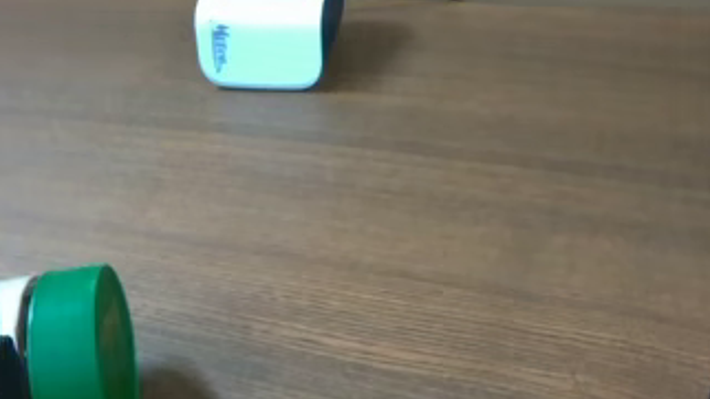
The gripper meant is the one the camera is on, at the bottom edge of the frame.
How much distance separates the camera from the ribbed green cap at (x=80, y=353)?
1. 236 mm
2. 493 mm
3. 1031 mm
1.
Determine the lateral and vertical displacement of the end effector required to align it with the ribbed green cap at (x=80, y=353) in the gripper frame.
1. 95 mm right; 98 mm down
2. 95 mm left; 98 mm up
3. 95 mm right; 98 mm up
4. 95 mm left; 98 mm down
4.
